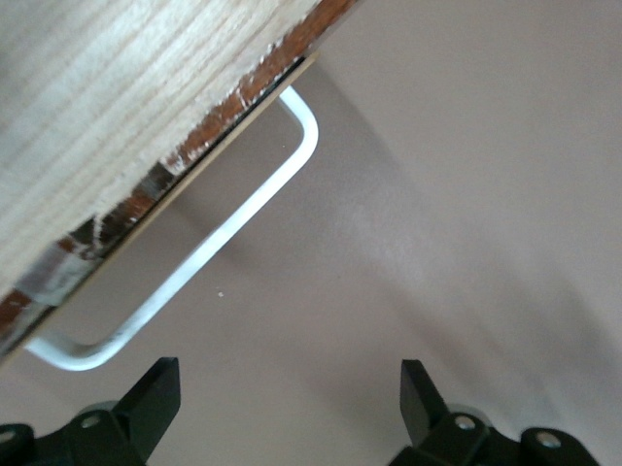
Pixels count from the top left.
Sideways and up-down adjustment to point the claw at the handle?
10.2 cm to the left / 1.5 cm up

